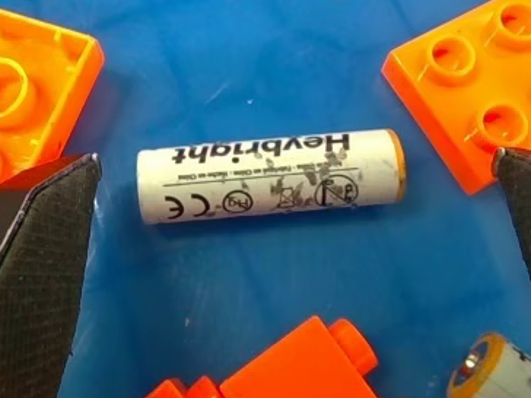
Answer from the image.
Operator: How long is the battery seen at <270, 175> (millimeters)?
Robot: approx. 49 mm
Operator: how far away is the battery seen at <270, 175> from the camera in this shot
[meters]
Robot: approx. 0.105 m
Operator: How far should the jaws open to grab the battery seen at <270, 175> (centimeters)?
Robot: approx. 1.4 cm
